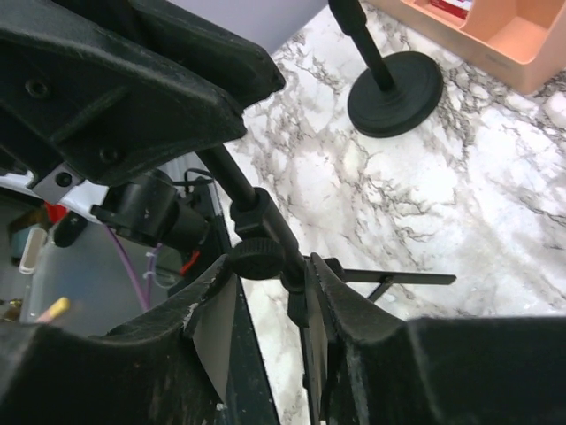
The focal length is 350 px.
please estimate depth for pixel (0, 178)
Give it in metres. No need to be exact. approx. 0.36 metres
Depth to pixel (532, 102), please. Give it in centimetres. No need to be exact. approx. 31 centimetres
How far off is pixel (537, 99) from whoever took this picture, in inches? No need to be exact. approx. 12 inches
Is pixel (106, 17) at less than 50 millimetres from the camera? no
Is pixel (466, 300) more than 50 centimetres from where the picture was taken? no
